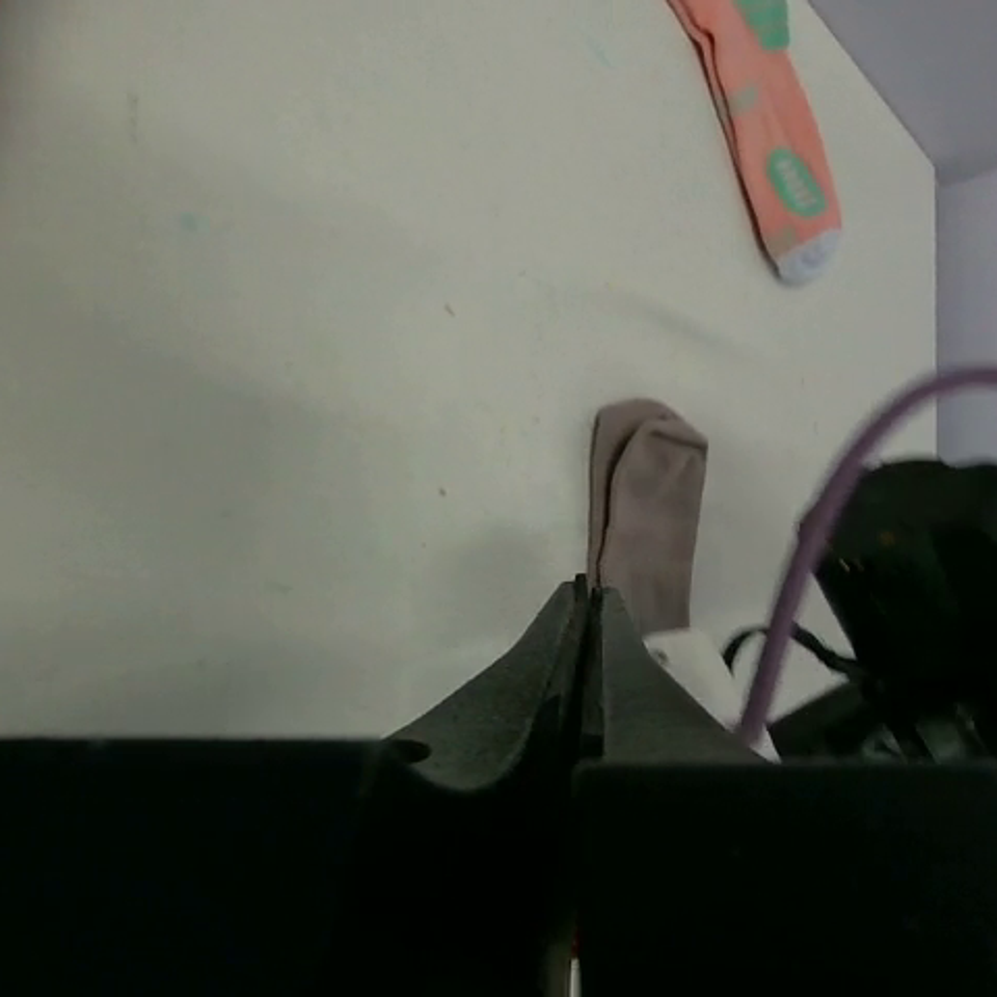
> Need to know: does aligning with the grey-brown sock require a leftward move of the jaws?
Nope
> Project the fingertip-to-grey-brown sock vector onto the approach axis: how long is it? In millimeters, please.
The gripper's remaining advance to be level with the grey-brown sock is 206 millimetres.
